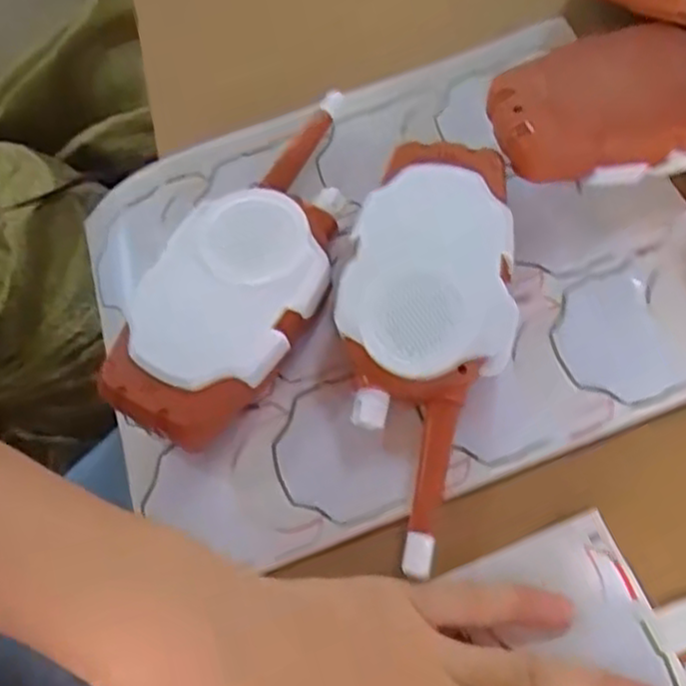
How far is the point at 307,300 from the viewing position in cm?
29.0

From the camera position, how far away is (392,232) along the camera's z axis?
286mm

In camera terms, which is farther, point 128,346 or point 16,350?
point 16,350

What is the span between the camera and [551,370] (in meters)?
0.291

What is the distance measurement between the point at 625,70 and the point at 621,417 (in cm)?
14.4

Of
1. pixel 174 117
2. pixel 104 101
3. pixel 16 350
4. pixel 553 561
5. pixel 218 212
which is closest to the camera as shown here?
pixel 553 561

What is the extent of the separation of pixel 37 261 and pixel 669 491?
362 millimetres

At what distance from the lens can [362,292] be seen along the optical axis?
28.2 cm

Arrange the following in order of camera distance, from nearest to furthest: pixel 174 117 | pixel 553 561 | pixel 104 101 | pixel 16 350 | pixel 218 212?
pixel 553 561
pixel 218 212
pixel 16 350
pixel 174 117
pixel 104 101

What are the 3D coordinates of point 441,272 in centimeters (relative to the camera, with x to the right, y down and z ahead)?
(3.8, -2.7, 27.7)

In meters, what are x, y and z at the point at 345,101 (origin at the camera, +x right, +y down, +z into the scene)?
(0.001, -0.116, 0.350)

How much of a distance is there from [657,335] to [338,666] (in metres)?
0.176

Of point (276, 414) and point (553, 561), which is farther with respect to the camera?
point (276, 414)

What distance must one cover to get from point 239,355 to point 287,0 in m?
0.299

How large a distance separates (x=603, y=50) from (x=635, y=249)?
0.277ft

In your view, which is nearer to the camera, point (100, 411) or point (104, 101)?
point (100, 411)

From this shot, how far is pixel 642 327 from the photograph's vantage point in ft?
0.970

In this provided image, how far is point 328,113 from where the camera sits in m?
0.332

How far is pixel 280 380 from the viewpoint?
0.999 feet

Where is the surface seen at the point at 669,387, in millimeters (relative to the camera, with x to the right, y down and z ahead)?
(127, 18, 283)

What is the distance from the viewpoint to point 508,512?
276mm

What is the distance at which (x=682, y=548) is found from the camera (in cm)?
26.4

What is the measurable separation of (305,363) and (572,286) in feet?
0.383
